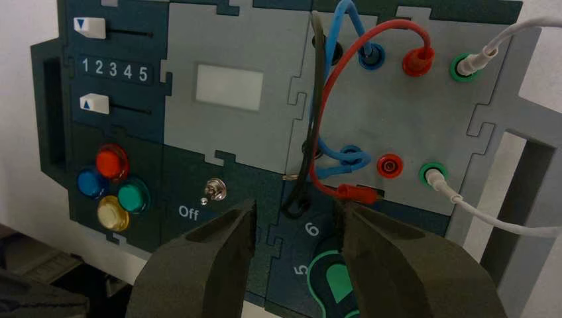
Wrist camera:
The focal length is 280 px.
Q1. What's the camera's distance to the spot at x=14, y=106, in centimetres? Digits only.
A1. 40.8

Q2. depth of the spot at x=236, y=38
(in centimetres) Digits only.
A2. 17.8

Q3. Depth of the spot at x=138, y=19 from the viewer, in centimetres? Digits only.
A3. 20.0

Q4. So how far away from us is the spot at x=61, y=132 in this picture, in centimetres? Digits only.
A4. 26.3

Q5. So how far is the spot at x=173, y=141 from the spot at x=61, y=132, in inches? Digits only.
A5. 5.3

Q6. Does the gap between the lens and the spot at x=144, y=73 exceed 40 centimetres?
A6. no

